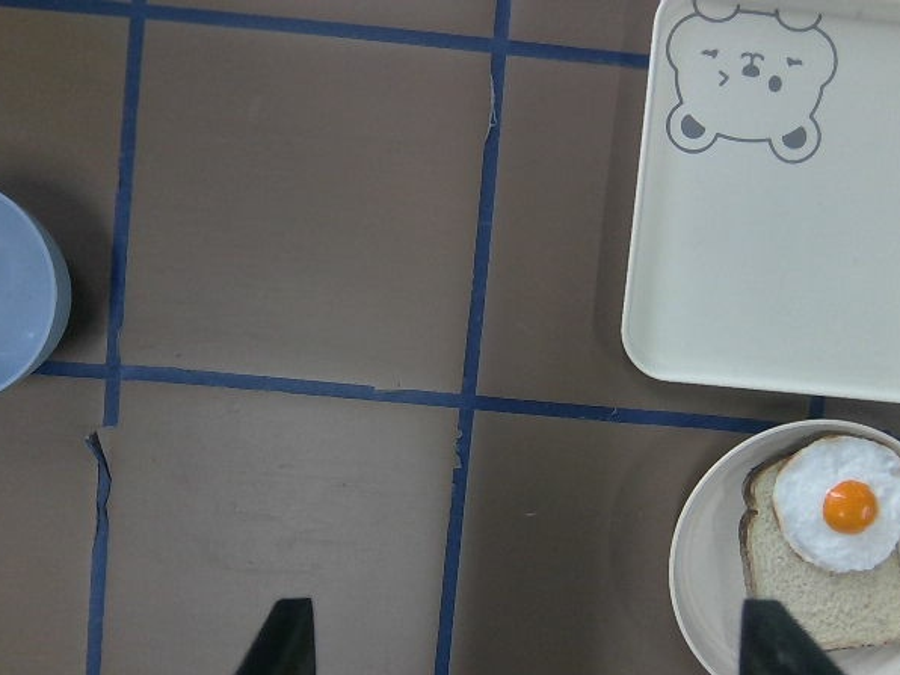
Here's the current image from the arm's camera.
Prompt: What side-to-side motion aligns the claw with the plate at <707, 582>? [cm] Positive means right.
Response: 15.0

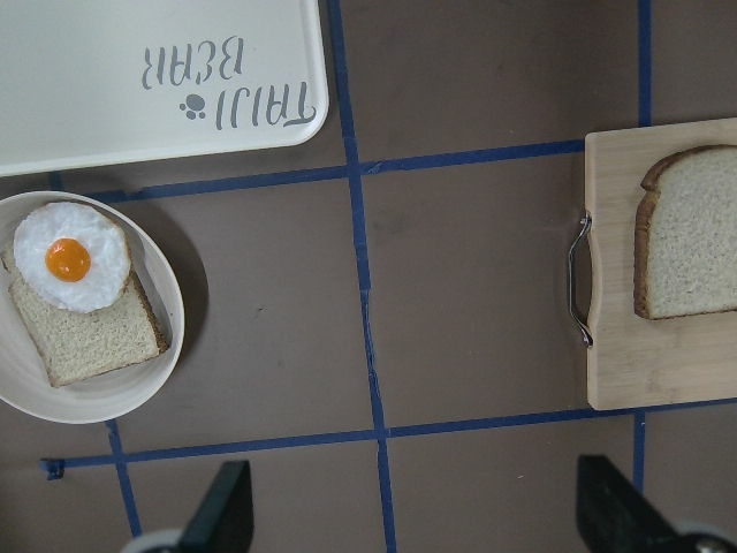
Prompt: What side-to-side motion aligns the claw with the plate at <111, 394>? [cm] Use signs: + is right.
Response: -24.3

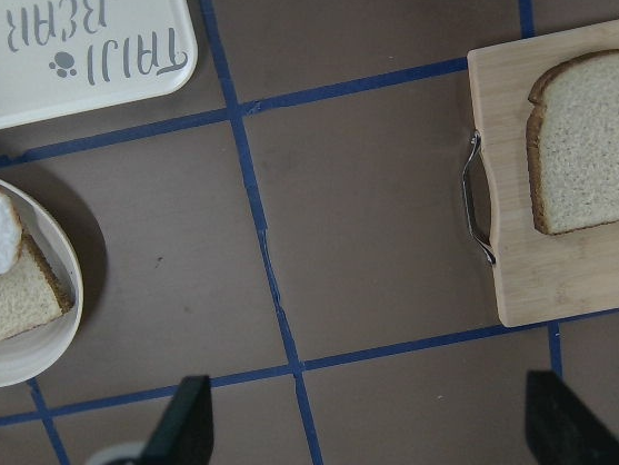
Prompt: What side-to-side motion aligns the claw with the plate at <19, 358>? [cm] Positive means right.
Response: -28.9

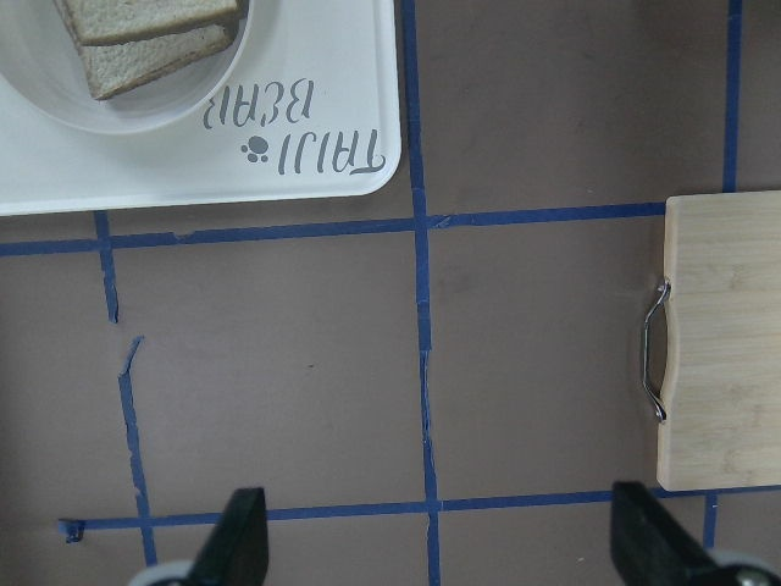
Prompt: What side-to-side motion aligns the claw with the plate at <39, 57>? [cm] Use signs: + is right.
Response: -27.3

